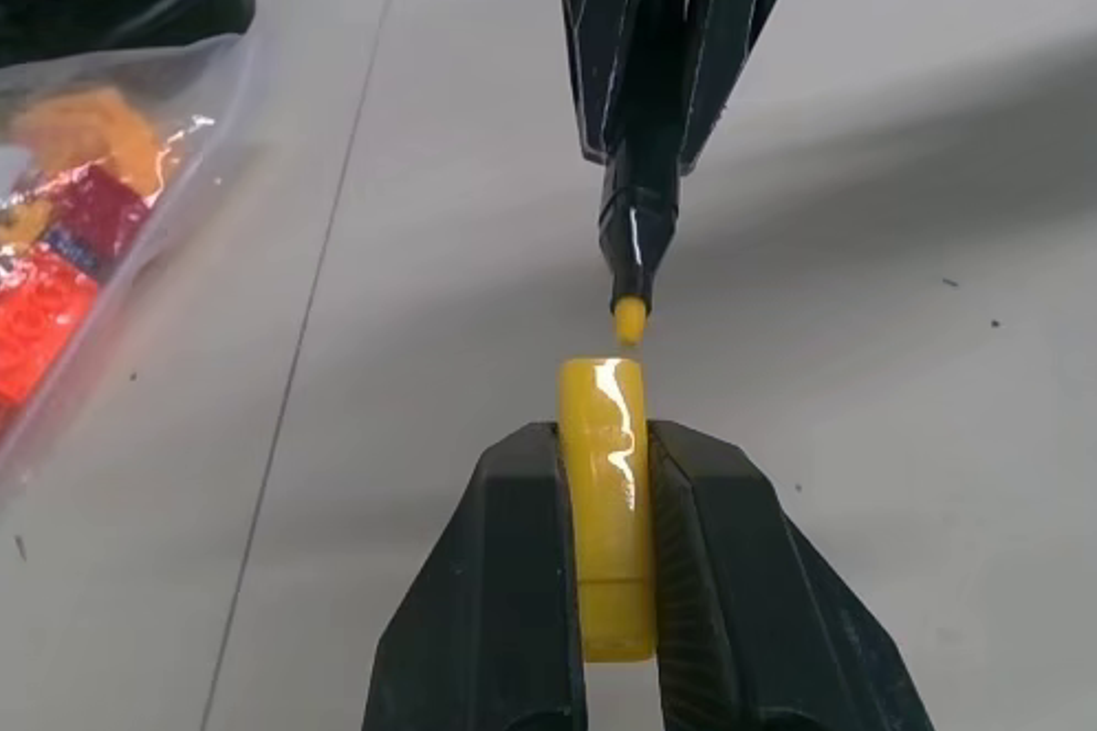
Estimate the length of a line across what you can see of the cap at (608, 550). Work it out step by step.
Physical size ≈ 3.2 cm
Endpoints: (599, 358), (614, 662)
Size in the image = √((614 - 599)² + (662 - 358)²) = 304 px
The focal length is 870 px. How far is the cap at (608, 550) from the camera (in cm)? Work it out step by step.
Depth = focal length · physical size / size in the image = 870 · 3.2 / 304 = 9.2 cm
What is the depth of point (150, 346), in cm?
34.1
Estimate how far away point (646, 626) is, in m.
0.087
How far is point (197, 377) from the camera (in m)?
0.320
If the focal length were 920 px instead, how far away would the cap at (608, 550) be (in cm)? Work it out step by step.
Depth = focal length · physical size / size in the image = 920 · 3.2 / 304 = 9.7 cm
